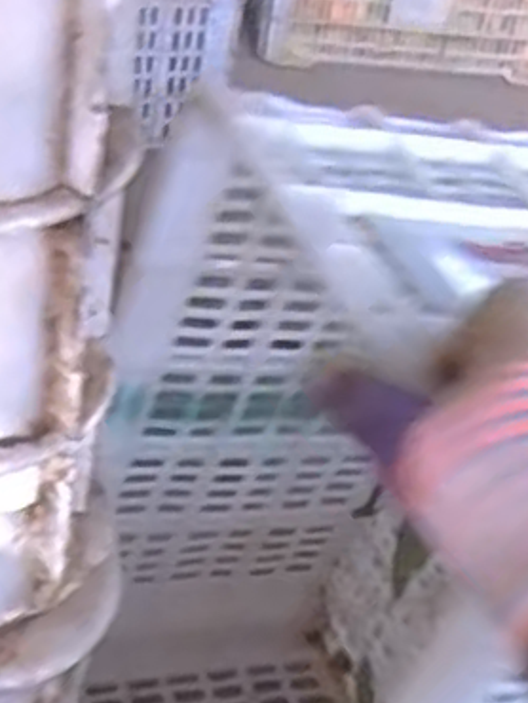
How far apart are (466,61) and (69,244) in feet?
5.623

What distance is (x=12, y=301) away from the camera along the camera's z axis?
9.88 inches

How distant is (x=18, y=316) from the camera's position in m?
0.255

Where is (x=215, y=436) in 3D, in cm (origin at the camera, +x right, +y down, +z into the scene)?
(-3.5, 6.0, 79.8)

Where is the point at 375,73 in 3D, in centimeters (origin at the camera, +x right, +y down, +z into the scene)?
(18.2, -46.0, 184.8)

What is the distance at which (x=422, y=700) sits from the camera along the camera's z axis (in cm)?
44.9

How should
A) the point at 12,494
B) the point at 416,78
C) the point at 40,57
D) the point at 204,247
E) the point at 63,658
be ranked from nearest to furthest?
the point at 40,57, the point at 12,494, the point at 63,658, the point at 204,247, the point at 416,78

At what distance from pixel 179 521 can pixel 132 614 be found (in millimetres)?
99

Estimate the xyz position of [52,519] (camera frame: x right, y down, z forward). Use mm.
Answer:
(-58, 46, 305)

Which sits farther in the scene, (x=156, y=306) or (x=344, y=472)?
(x=344, y=472)

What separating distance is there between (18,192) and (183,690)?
0.740 meters

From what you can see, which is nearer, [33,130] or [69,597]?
[33,130]

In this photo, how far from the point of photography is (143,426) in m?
0.762

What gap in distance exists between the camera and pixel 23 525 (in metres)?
0.305

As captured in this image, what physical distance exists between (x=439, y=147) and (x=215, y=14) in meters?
0.905

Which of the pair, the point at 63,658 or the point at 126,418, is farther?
the point at 126,418

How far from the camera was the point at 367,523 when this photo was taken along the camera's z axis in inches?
36.96

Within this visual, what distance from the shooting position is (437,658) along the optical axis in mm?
432

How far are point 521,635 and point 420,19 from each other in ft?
5.269

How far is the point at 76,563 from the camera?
349 mm

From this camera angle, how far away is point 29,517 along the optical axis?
0.305 metres

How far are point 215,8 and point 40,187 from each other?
1.284 meters

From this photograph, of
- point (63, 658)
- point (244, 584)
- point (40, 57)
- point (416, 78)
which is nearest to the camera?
point (40, 57)
